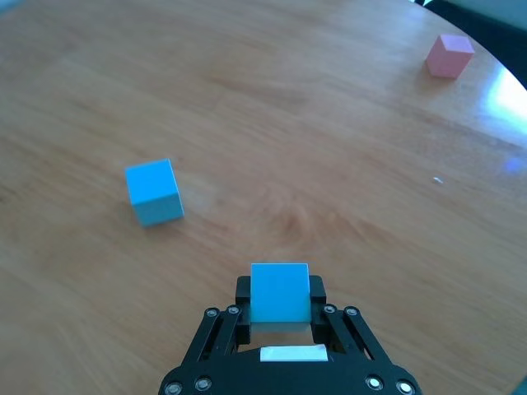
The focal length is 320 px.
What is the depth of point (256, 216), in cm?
23.6
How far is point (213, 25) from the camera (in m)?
0.371
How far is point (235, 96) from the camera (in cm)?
30.6
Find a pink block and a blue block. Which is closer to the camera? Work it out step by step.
Pink block: pixel (449, 57), depth ~ 32.8 cm
Blue block: pixel (152, 185), depth ~ 20.8 cm
Depths: 20.8 < 32.8
Closer: blue block
